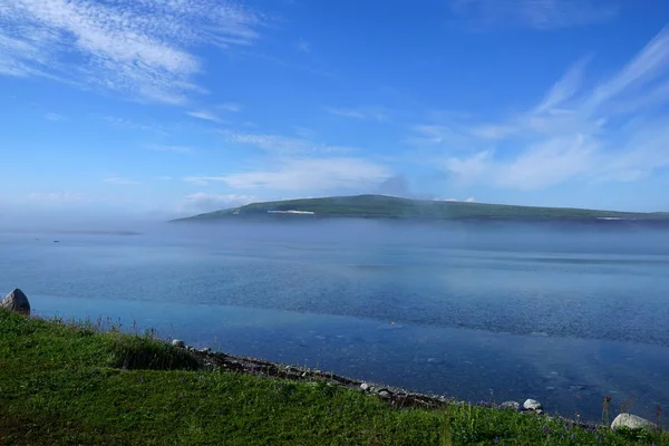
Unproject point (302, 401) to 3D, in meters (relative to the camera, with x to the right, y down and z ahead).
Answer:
(-0.59, 3.33, 9.68)

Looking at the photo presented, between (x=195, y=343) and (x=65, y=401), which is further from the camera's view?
(x=195, y=343)

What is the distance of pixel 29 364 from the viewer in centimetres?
1122

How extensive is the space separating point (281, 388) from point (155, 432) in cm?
257

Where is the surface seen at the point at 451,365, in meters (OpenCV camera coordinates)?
(3.76, 4.59, 16.80)

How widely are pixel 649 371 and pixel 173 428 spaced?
15230 mm

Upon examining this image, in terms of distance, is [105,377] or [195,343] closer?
[105,377]

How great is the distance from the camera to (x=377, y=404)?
9852 millimetres

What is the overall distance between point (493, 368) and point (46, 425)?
12800mm

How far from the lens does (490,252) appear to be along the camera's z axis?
231 ft

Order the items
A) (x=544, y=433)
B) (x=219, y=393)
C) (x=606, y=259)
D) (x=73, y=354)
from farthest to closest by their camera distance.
(x=606, y=259) > (x=73, y=354) > (x=219, y=393) > (x=544, y=433)

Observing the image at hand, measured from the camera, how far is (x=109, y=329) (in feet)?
58.2

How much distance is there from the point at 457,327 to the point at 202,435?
16.1 m

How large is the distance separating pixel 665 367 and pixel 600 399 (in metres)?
4.73

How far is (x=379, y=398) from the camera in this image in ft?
36.9

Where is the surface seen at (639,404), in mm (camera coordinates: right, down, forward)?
(8130, 4830, 13859)

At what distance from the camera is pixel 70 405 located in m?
9.13

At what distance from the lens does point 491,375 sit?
15938 mm

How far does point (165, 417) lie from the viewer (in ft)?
28.8

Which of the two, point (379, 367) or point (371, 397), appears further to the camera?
point (379, 367)

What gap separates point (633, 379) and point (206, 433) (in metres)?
13.6

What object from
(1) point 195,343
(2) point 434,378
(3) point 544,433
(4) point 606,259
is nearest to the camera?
(3) point 544,433

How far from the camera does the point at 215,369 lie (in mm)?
12766
